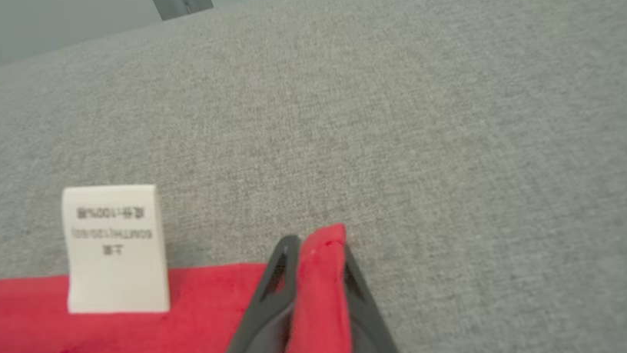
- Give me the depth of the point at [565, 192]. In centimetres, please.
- 10.4 centimeters
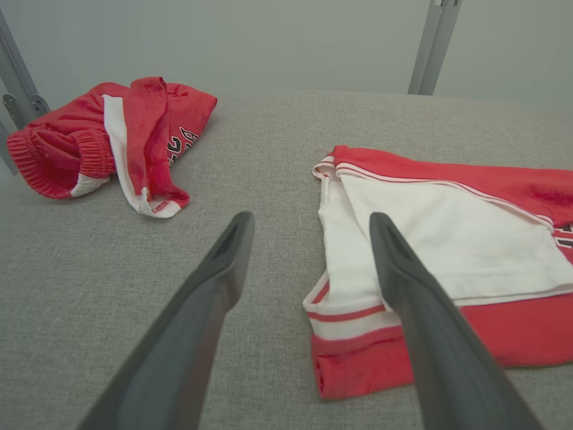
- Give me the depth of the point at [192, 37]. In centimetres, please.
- 67.2 centimeters
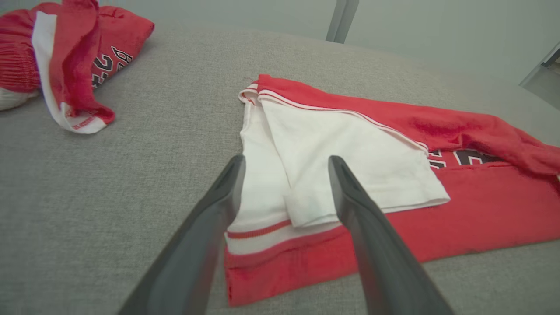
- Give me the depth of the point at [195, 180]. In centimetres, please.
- 15.4 centimeters
